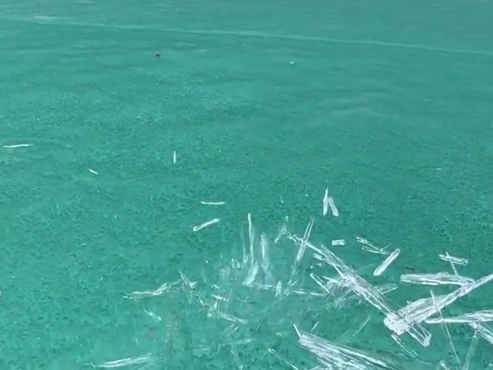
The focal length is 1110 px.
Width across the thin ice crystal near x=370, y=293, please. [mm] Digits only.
23
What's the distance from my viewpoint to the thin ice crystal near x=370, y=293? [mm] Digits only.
1717
